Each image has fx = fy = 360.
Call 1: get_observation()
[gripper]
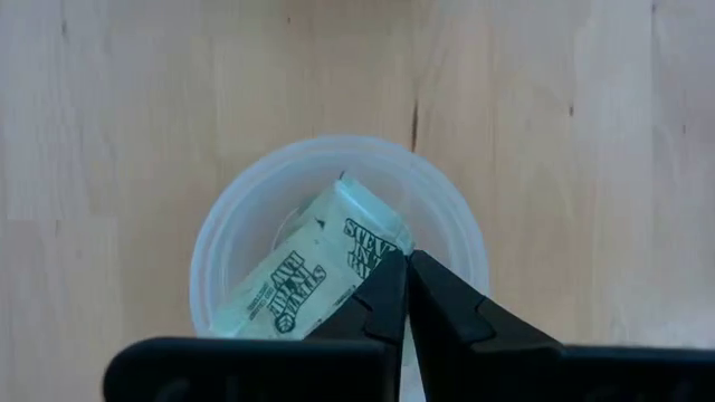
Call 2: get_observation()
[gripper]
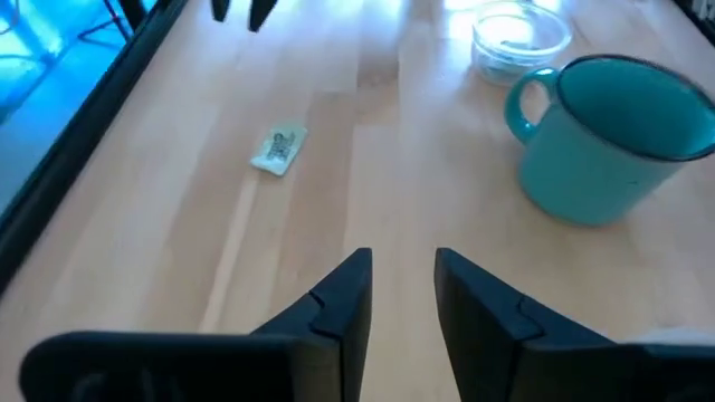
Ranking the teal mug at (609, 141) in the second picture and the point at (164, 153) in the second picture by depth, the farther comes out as the point at (164, 153) in the second picture.
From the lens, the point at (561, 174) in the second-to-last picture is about 20 cm away.
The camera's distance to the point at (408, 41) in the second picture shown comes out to 47 cm.
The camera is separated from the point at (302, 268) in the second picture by 28 cm.
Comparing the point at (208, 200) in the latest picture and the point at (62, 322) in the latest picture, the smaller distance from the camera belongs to the point at (62, 322) in the latest picture.
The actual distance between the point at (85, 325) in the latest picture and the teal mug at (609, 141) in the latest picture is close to 37 cm.
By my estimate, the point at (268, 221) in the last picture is 30 cm from the camera.
